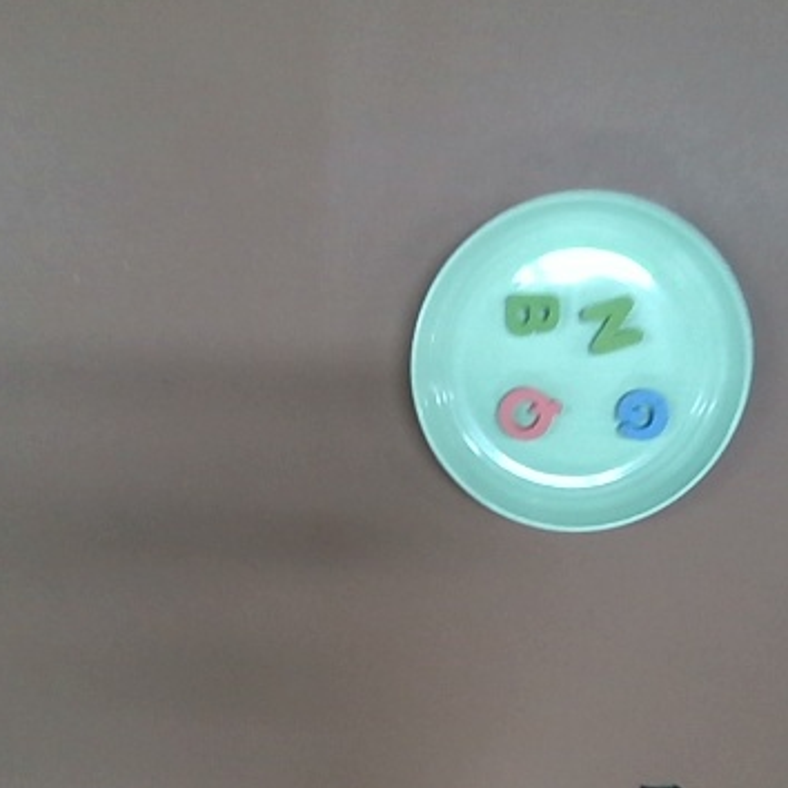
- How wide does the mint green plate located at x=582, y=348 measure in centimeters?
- I'd say 19.7 centimetres.
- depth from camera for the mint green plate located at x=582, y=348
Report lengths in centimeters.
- Around 52.1 centimetres.
